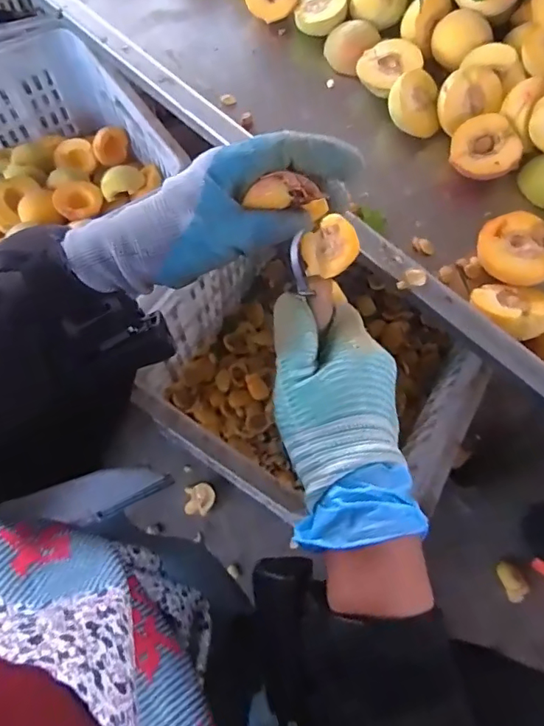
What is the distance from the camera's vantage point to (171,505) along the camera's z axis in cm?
74.9

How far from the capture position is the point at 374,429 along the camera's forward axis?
28.6cm

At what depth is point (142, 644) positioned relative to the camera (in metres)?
0.274

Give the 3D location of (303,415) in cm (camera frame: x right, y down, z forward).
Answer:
(1.7, 2.7, 28.8)

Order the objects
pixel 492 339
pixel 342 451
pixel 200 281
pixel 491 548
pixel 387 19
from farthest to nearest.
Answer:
1. pixel 491 548
2. pixel 200 281
3. pixel 387 19
4. pixel 492 339
5. pixel 342 451

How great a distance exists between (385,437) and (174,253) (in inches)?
6.24

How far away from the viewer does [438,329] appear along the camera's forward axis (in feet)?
2.678

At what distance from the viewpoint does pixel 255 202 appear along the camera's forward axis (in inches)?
11.93

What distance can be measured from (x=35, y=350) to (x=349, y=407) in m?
0.187

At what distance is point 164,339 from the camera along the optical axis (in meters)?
0.364

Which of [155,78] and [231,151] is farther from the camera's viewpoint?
[155,78]

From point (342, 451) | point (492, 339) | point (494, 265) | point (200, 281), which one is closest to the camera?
point (342, 451)

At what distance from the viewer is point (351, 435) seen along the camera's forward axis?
28.0 centimetres

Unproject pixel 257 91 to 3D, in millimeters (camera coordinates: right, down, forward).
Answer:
(-15, -275, 483)

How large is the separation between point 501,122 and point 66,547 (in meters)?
0.447

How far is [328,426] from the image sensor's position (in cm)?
28.3

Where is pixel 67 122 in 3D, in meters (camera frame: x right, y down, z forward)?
(-0.348, -0.408, 0.817)

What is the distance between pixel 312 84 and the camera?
0.480m

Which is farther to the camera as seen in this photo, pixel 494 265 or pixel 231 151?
pixel 494 265

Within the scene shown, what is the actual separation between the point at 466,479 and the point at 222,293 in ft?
1.319

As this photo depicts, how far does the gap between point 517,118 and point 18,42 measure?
0.676m

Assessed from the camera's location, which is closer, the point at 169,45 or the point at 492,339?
the point at 492,339

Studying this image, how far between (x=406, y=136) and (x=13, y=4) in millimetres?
921
